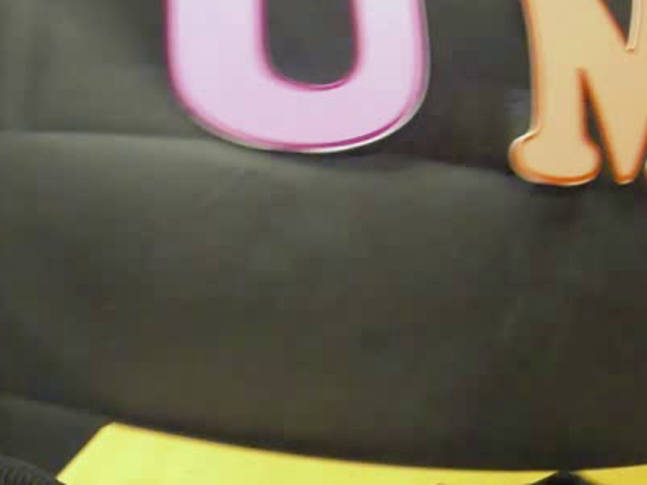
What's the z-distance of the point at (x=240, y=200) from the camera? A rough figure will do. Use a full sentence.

The distance from the camera to the point at (x=240, y=200) is 52cm.

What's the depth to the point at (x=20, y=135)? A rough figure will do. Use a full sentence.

Along the camera's viewing axis, the point at (x=20, y=135) is 49cm out.

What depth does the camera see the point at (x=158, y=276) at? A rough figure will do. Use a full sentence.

The point at (x=158, y=276) appears at a camera distance of 52cm.

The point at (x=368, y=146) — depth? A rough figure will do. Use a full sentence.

Seen from the camera, the point at (x=368, y=146) lies at a depth of 52cm.

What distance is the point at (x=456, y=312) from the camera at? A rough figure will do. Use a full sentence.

The point at (x=456, y=312) is at a depth of 54cm.

